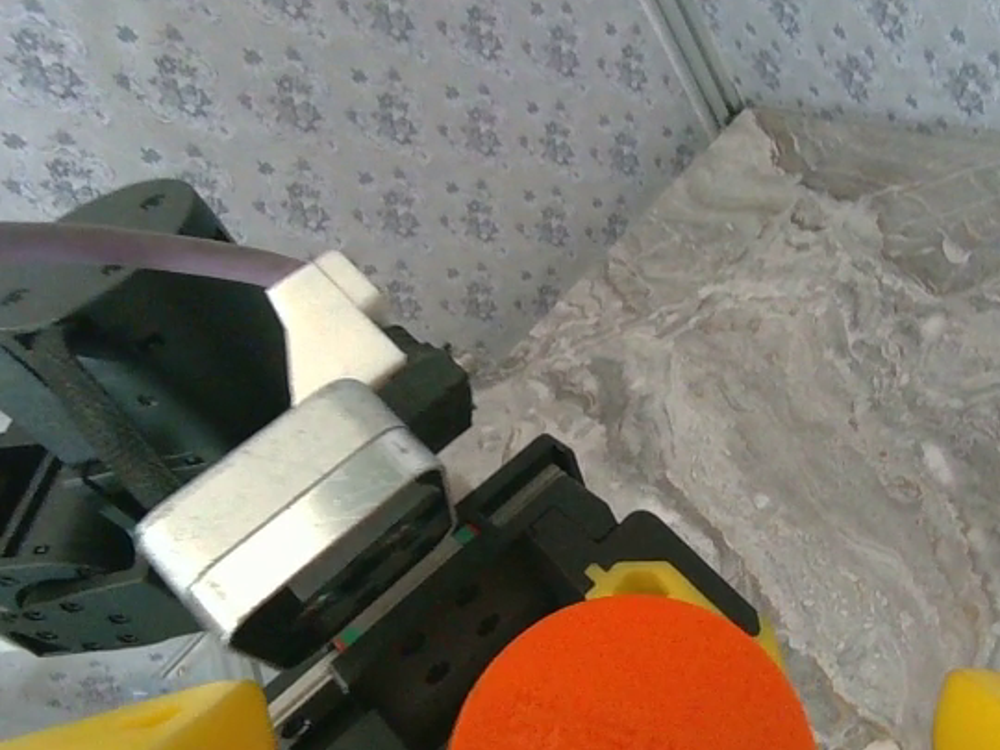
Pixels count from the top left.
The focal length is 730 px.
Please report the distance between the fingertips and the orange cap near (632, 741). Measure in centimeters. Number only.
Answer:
0.7
